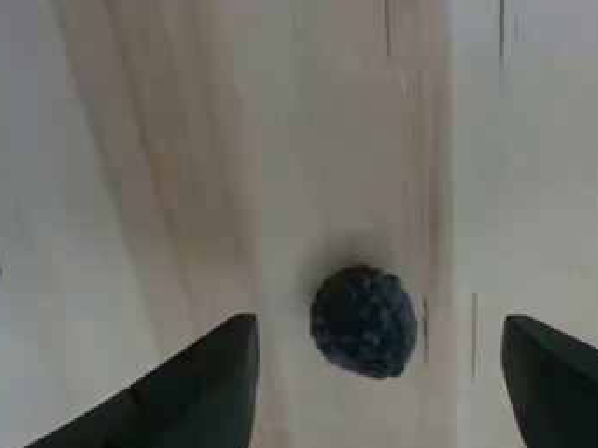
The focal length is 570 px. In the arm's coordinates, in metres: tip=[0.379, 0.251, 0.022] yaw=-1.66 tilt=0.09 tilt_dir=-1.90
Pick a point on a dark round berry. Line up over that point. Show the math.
Dark round berry: at (365, 321)
Going straight down, the gripper lands at: (389, 320)
Error right in the image ≈ -0.005 m
Error up in the image ≈ 0.001 m
Image right, in the arm's axes = (cos(yaw), sin(yaw)) = (cos(-1.66), sin(-1.66)) = (-0.089, -0.996)
Image up, in the arm's axes = (-sin(yaw), cos(yaw)) = (0.996, -0.089)
Move = error right × image right + error up × image up = -0.005 × (-0.089, -0.996) + 0.001 × (0.996, -0.089) = (0.001, 0.005) m
Goal = tip + move = (0.379, 0.251) + (0.001, 0.005) = (0.380, 0.256) m
Length of the move = √(0.001² + 0.005²) = 0.005 m
Already lined up (within 0.02 m)? 0.005 < 0.02, so yes
